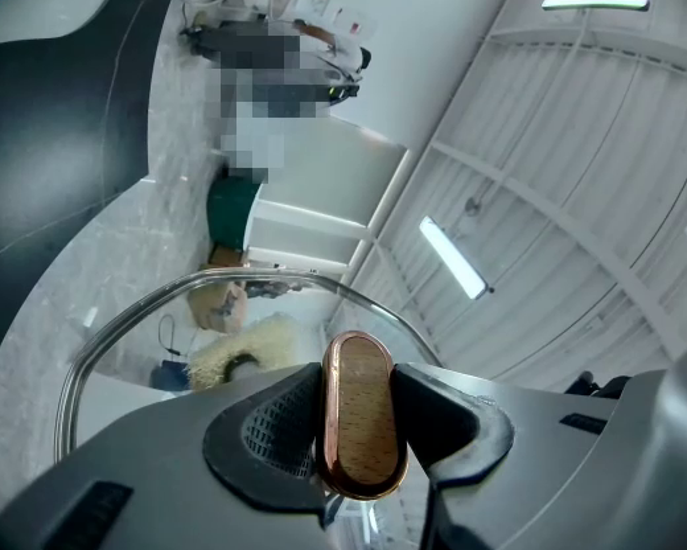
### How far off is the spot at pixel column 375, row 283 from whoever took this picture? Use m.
3.81

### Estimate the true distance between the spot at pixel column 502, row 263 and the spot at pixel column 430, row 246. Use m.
1.10

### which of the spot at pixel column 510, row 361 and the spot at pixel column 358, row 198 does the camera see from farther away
spot at pixel column 358, row 198

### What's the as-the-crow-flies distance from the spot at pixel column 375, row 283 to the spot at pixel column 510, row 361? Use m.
2.66

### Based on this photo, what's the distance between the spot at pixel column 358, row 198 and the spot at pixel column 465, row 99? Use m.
2.24

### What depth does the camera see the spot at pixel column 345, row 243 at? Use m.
3.86

